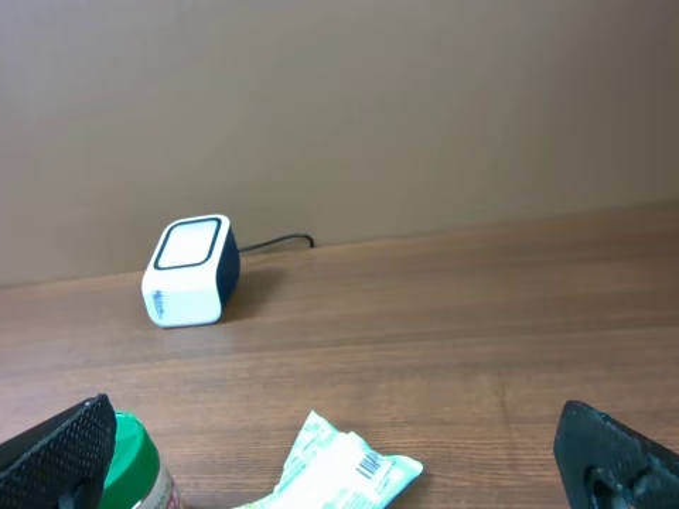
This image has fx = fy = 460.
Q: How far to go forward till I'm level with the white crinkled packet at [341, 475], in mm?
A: about 117 millimeters
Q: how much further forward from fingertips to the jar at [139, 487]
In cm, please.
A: about 8.8 centimeters
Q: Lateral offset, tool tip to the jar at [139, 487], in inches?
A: 3.9 inches left
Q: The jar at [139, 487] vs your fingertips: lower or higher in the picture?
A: lower
